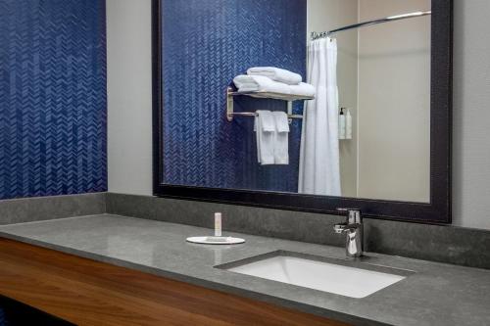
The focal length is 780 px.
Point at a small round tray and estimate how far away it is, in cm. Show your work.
Position in the image: (216, 240)
Edge pixels: (185, 239), (244, 241)
Size in pixels = √((244 - 185)² + (241 - 239)²) = 59 px
Physical size ≈ 15.4 cm
Distance from the camera = focal length · physical size / size in pixels = 780 · 15.4 / 59 = 203.6 cm
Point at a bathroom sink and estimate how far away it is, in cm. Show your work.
Position in the image: (320, 273)
Edge pixels: (222, 265), (405, 277)
Size in pixels = √((405 - 222)² + (277 - 265)²) = 183 px
Physical size ≈ 43.5 cm
Distance from the camera = focal length · physical size / size in pixels = 780 · 43.5 / 183 = 185.4 cm
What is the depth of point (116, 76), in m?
2.55
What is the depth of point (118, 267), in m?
1.86
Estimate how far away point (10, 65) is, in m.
2.30
